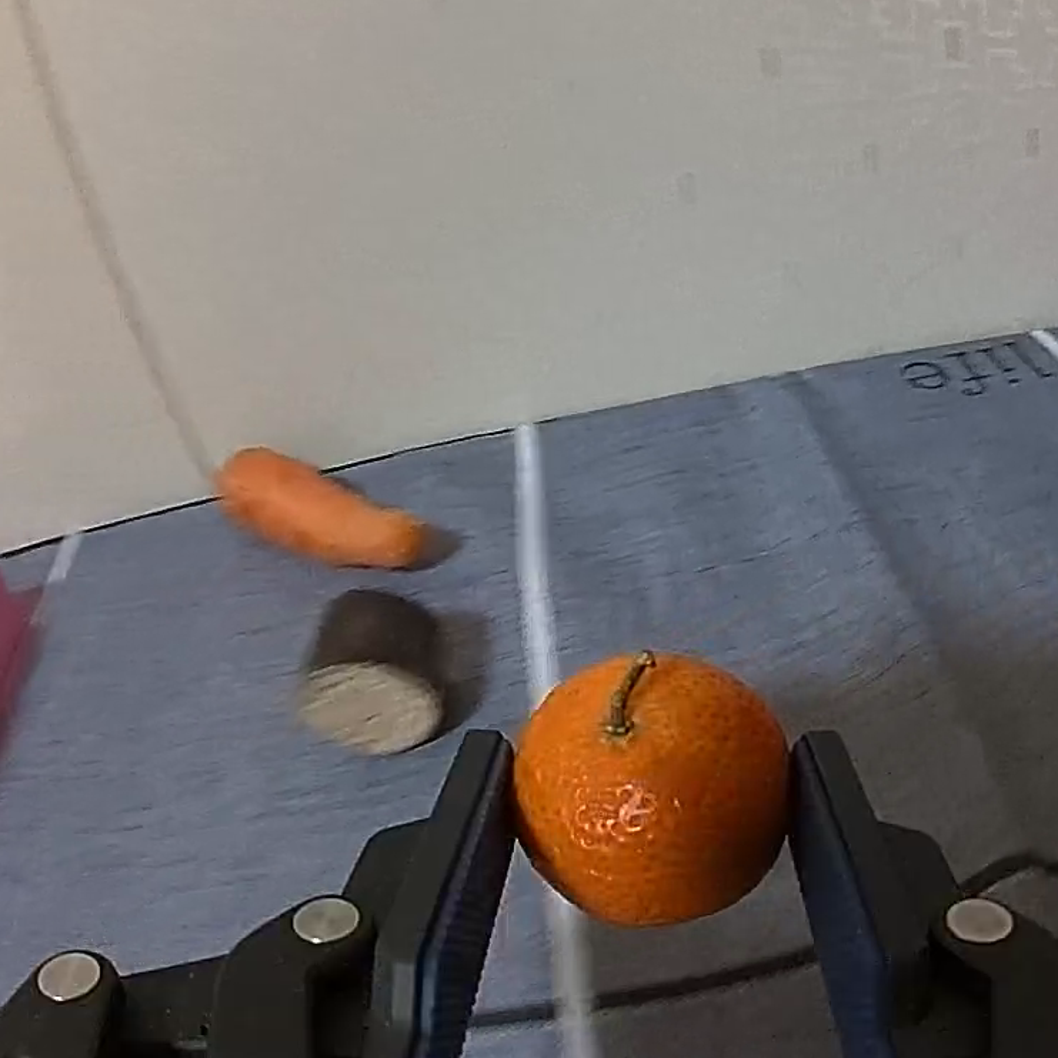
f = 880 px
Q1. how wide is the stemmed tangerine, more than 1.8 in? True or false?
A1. False.

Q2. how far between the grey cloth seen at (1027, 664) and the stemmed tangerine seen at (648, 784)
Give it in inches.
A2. 5.1 in.

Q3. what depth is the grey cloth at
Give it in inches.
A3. 7.7 in.

